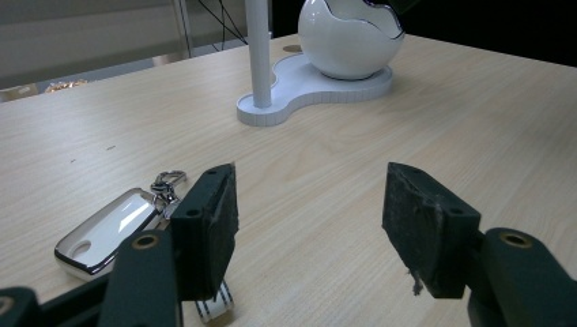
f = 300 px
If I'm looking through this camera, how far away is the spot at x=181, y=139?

29.5 centimeters

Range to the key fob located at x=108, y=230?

18.2 centimeters

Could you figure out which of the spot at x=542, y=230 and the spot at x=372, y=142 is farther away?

the spot at x=372, y=142

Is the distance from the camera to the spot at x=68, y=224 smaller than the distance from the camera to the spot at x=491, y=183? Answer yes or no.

yes

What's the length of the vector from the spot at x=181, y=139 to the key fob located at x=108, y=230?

13.0 centimeters

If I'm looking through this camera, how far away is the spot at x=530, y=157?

27.2 centimeters

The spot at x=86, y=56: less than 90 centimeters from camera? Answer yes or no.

no

